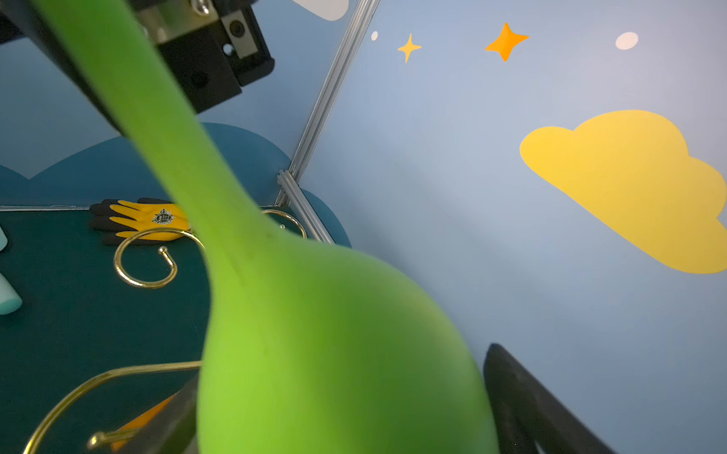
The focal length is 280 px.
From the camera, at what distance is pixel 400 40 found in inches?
24.00

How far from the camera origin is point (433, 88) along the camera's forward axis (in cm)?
56.8

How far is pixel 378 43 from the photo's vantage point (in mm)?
653

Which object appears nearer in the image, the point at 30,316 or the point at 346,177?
the point at 30,316

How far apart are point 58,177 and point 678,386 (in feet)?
3.497

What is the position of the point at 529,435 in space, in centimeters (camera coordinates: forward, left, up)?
(8.2, -4.4, -5.2)

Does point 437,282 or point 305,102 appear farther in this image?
point 305,102

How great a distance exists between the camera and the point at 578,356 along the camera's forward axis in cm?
44.3

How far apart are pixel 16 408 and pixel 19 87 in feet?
1.514

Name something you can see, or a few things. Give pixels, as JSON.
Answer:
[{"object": "bowl", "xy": [297, 318]}]

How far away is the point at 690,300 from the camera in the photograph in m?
0.364

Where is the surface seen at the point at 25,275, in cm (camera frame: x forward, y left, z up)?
(43.7, 53.4, -7.2)

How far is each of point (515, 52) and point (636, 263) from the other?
34.4 cm

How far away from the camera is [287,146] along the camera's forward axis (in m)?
0.821

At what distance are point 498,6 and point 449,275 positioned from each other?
0.464m

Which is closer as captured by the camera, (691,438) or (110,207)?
(691,438)

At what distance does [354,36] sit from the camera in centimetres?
68.0

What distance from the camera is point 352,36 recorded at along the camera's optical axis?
0.681m
